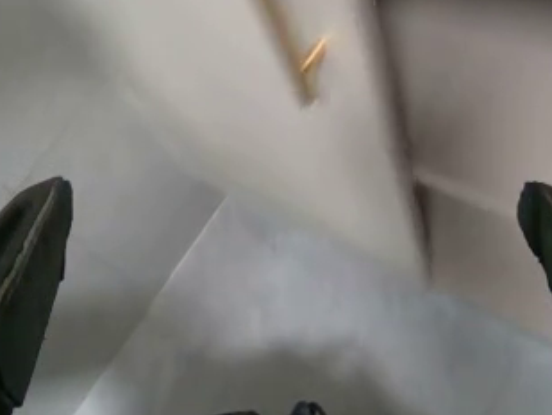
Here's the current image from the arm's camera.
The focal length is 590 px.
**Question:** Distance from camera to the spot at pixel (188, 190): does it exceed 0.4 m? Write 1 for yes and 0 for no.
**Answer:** 1

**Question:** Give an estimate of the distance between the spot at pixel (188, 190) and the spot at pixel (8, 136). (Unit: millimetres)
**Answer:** 325 mm

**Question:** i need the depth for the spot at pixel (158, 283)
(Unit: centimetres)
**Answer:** 99.7 cm

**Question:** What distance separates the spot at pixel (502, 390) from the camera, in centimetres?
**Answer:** 77.9 cm

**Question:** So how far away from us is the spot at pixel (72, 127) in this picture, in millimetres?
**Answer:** 716 mm

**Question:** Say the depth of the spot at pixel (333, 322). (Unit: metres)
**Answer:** 0.903 m

